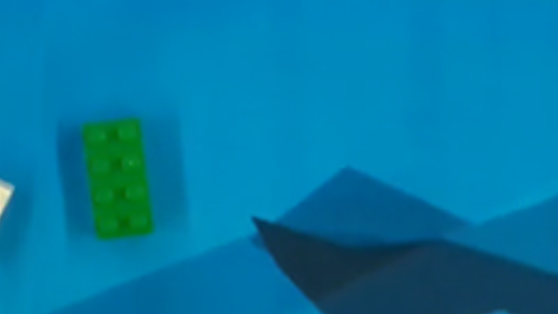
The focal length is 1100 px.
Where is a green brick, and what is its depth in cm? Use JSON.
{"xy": [110, 139], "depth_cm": 29.4}
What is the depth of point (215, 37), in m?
0.30
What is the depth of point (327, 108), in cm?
30.8
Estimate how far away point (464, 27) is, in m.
0.31
